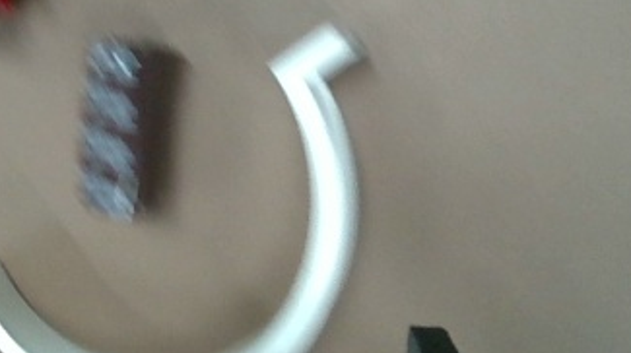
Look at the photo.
Prompt: Would a person facing the camera need to reach to their right to get the dark brown electrolytic capacitor?
Response: yes

Prompt: Would lifting the dark brown electrolytic capacitor straight up in the picture leave it on the left side of the image?
Response: yes

